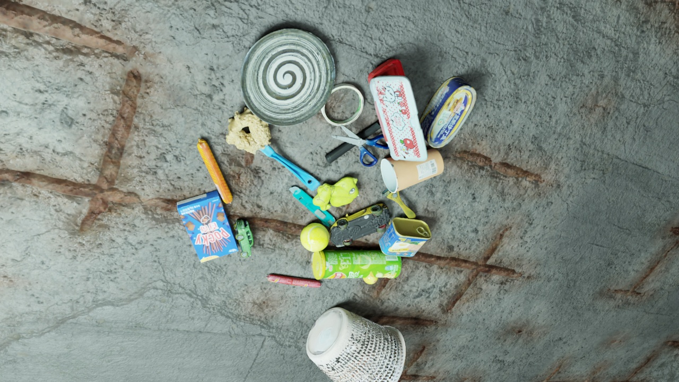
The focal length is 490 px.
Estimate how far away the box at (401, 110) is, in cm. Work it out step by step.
Opposite edges: (385, 60), (413, 161)
Actual size across the line of sight ≈ 20.4 cm
Size in pixels = √((413 − 385)² + (161 − 60)²) = 105 px
Depth = focal length × actual size / size in pixels = 490 × 20.4 / 105 = 95.2 cm
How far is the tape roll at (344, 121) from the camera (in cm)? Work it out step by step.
Opposite edges: (320, 109), (363, 109)
Actual size across the line of sight ≈ 8.3 cm
Size in pixels = 363 − 320 = 43 px
Depth = focal length × actual size / size in pixels = 490 × 8.3 / 43 = 94.6 cm
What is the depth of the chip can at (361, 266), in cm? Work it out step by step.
Opposite edges: (311, 264), (401, 263)
Actual size across the line of sight ≈ 21.8 cm
Size in pixels = √((401 − 311)² + (264 − 263)²) = 90 px
Depth = focal length × actual size / size in pixels = 490 × 21.8 / 90 = 118.7 cm
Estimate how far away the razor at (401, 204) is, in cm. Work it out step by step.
Opposite edges: (385, 189), (415, 216)
Actual size across the line of sight ≈ 9.6 cm
Size in pixels = √((415 − 385)² + (216 − 189)²) = 40 px
Depth = focal length × actual size / size in pixels = 490 × 9.6 / 40 = 117.6 cm
